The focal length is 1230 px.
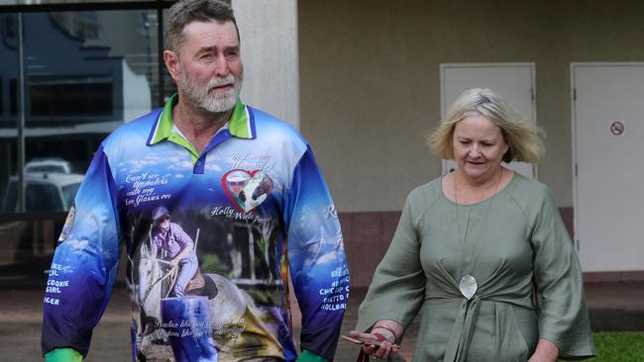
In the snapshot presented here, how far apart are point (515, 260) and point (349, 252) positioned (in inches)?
342

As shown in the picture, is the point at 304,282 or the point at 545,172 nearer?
the point at 304,282

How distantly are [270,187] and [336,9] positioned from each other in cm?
956

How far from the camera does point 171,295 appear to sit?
11.3ft

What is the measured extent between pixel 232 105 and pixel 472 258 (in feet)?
4.00

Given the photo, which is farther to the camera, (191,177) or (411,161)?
(411,161)

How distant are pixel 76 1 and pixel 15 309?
3629 mm

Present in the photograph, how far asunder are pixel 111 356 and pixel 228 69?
581 centimetres

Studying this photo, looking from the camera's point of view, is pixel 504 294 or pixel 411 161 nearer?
pixel 504 294

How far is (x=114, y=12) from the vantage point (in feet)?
45.1

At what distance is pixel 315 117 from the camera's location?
12898 millimetres

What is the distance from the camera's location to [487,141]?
14.3 feet

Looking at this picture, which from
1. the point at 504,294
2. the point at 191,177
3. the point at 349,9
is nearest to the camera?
the point at 191,177

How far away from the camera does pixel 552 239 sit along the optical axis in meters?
4.28

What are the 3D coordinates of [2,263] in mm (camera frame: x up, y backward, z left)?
(-939, -13930, 3629)

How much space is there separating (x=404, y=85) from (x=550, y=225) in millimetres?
8715

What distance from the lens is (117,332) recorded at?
10188mm

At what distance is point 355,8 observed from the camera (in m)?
12.9

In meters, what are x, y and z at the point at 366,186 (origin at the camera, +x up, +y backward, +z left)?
(-0.06, -12.98, -0.47)

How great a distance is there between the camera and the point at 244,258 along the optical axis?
3.45m

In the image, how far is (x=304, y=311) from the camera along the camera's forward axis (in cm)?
357

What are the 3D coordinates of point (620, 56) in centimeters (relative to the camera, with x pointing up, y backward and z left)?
(133, -1312, -319)

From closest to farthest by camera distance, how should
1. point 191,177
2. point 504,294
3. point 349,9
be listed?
point 191,177 → point 504,294 → point 349,9
